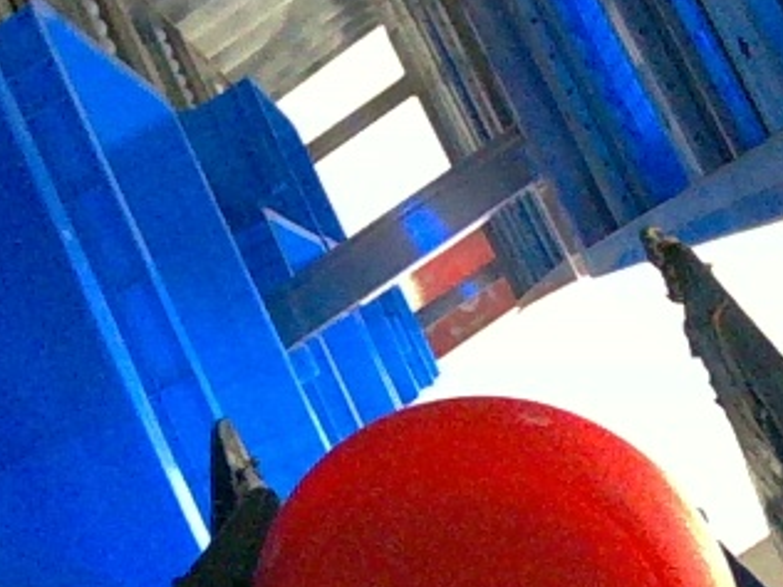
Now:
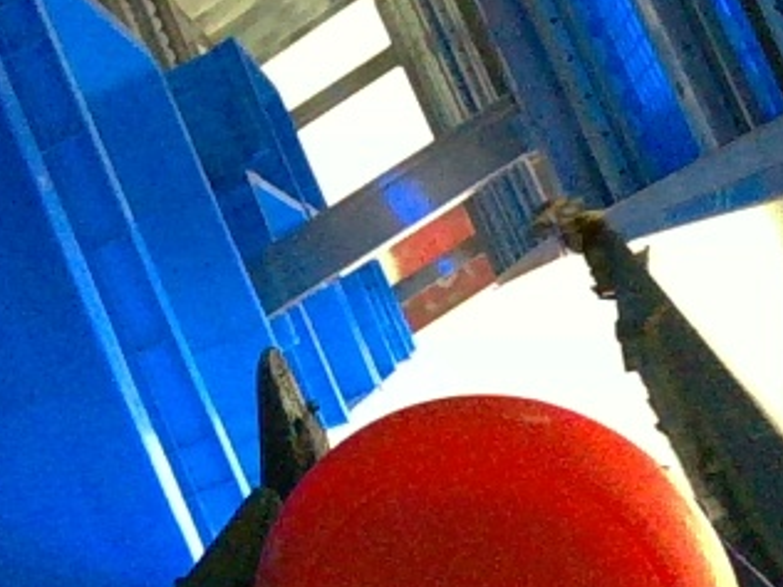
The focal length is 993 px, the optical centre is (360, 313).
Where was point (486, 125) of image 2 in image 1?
[496, 154]
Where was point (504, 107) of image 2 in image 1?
[510, 138]
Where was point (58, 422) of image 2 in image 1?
[87, 459]
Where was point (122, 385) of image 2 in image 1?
[146, 422]
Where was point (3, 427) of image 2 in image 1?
[37, 465]
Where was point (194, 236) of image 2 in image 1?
[214, 275]
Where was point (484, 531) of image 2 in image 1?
moved
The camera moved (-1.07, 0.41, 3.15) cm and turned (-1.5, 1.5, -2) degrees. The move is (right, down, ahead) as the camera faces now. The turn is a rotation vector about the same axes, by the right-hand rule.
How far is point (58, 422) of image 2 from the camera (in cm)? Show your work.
Match in image 1: (87, 459)
Lens distortion: small
Without the rotation = (87, 459) rotated by (1.5, -1.5, 2) degrees = (55, 423)
Disparity in x = 55 - 58 = -3 px, too small to triangulate
Depth by eye ≈ 46.3 cm
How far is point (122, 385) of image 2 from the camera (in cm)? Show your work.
Match in image 1: (146, 422)
Lens distortion: small
Without the rotation = (146, 422) rotated by (1.5, -1.5, 2) degrees = (116, 388)
Disparity in x = 116 - 122 = -6 px, too small to triangulate
Depth by eye ≈ 46.7 cm
